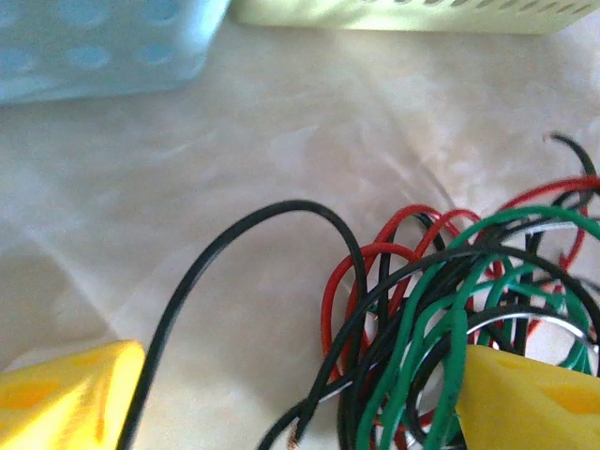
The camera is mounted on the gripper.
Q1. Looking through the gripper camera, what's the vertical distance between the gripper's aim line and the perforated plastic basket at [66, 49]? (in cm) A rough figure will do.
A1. 7 cm up

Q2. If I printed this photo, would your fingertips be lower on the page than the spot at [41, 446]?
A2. no

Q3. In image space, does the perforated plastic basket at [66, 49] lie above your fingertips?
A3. yes

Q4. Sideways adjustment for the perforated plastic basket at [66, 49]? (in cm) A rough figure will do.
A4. 5 cm left

